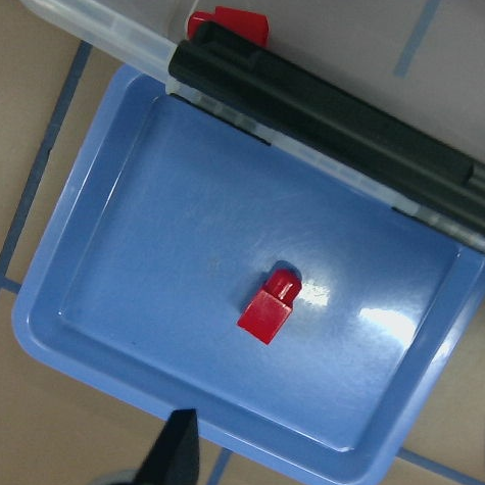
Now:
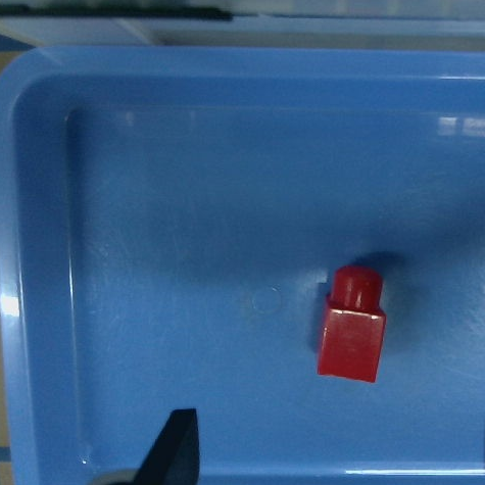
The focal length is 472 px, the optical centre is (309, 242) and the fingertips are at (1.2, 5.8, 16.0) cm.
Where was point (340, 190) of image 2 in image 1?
[303, 223]
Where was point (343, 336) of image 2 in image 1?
[262, 309]
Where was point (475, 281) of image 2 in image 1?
[358, 315]
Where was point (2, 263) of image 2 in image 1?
[78, 163]
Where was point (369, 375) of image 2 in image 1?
[266, 340]
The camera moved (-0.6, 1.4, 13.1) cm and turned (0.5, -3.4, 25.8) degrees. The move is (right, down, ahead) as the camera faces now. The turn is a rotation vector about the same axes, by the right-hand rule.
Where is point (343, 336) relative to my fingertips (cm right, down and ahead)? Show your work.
In image 1: (262, 309)
Lens distortion: small
Corrected for the turn = (262, 309) rotated by (-0.5, 3.4, -25.8) degrees = (324, 321)
Parallax in x = 324 − 343 = -19 px
Pixels from centre = 324 − 309 = 15 px
Depth = (focal length × move right − pixels from centre × move ahead) ÷ parallax = (472 × (-0.6) − 15 × 13.1) ÷ (-19) = (-283.2 − 196.5) ÷ (-19) = -479.7 ÷ (-19) = 25.2 cm
Right of the camera = (x − centre x) × depth ÷ focal length = (343 − 309) × 25.2 ÷ 472 = 1.8 cm
Down from the camera = (y − centre y) × depth ÷ focal length = (336 − 242) × 25.2 ÷ 472 = 5.0 cm
Offset = (right, down, depth) − fingertips = (1.8, 5.0, 25.2) − (1.2, 5.8, 16.0) = (0.6, -0.8, 9.2) cm
Would closing now pinch that exact spot? no
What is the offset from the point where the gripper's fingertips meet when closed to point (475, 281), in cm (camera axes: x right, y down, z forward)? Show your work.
In image 1: (358, 315)
Lens distortion: small
Corrected for the turn = (358, 315) rotated by (-0.5, 3.4, -25.8) degrees = (414, 285)
Parallax in x = 414 − 475 = -61 px
Pixels from centre = 414 − 309 = 105 px
Depth = (focal length × move right − pixels from centre × move ahead) ÷ parallax = (472 × (-0.6) − 105 × 13.1) ÷ (-61) = (-283.2 − 1375.5) ÷ (-61) = -1658.7 ÷ (-61) = 27.2 cm
Right of the camera = (x − centre x) × depth ÷ focal length = (475 − 309) × 27.2 ÷ 472 = 9.6 cm
Down from the camera = (y − centre y) × depth ÷ focal length = (281 − 242) × 27.2 ÷ 472 = 2.2 cm
Offset = (right, down, depth) − fingertips = (9.6, 2.2, 27.2) − (1.2, 5.8, 16.0) = (8.4, -3.6, 11.2) cm
Would closing now pinch that exact spot? no
